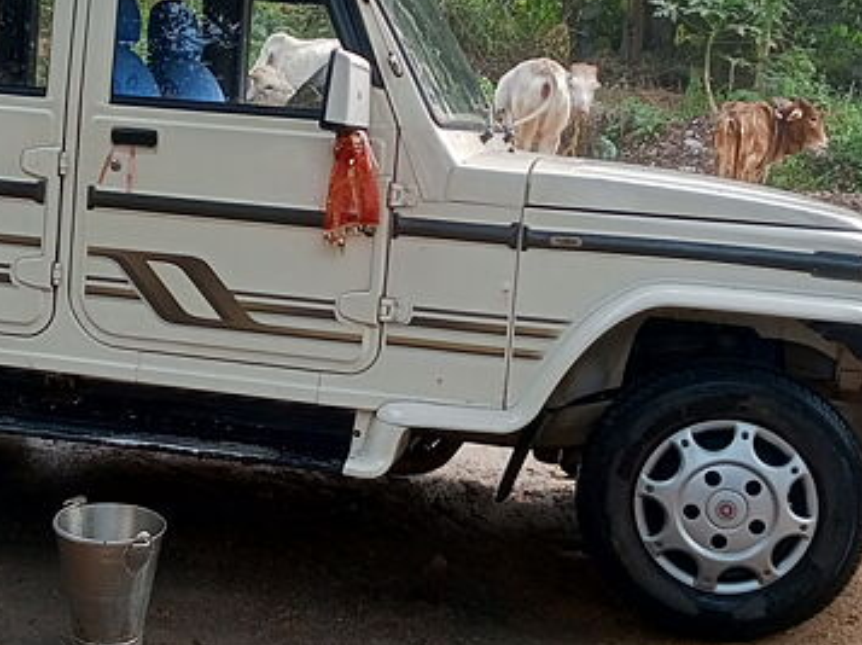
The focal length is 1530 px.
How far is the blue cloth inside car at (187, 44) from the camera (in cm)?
502.3
